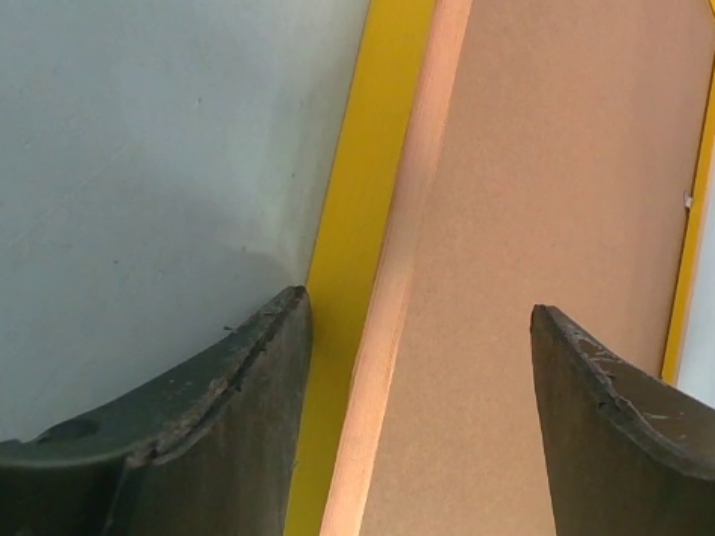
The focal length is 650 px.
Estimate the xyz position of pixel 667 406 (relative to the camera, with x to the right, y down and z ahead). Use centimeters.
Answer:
(4.2, 1.9, 8.4)

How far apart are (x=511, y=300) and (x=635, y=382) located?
138mm

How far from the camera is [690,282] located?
1.349 feet

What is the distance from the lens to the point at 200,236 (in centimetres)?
13.0

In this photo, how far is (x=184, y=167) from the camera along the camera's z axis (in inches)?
4.91

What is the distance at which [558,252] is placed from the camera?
10.13 inches

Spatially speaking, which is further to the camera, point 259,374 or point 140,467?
point 259,374

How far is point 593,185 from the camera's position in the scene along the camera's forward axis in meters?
0.276

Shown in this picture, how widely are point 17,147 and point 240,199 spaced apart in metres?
0.043

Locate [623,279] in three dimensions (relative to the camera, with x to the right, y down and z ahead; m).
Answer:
(0.138, 0.006, 0.323)

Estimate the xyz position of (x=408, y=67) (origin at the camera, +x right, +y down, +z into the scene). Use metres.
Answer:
(0.012, -0.048, 0.152)

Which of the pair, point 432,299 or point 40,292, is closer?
point 40,292

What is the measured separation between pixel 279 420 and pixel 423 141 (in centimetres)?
7.4

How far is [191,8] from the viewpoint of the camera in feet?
0.395

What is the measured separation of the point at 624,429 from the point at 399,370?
0.107m

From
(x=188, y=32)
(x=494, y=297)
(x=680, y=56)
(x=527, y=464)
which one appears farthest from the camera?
(x=680, y=56)

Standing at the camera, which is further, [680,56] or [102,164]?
[680,56]

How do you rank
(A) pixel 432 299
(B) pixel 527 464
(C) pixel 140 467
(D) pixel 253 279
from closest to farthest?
(C) pixel 140 467 < (D) pixel 253 279 < (A) pixel 432 299 < (B) pixel 527 464

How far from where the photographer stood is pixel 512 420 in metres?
0.245

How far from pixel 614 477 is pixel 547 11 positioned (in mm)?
187

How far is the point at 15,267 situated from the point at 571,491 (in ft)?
0.313

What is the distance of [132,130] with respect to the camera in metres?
0.116

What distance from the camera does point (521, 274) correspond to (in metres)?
0.235
